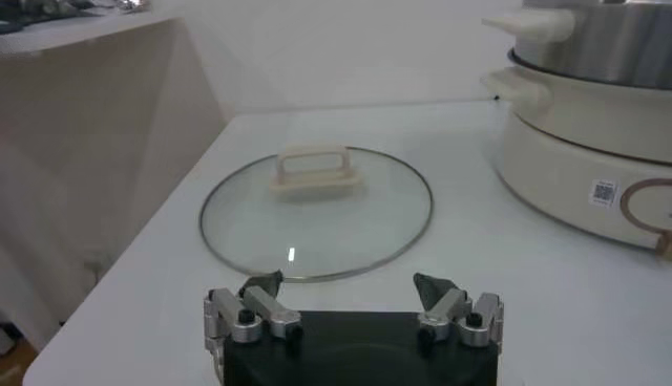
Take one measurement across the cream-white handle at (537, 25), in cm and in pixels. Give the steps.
Real span ≈ 8.4 cm
Opposite edges: (482, 22), (573, 27)
Span in the image = √((573 - 482)² + (27 - 22)²) = 91 px
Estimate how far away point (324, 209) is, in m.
0.422
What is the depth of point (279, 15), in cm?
62.6
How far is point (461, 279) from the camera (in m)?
0.315
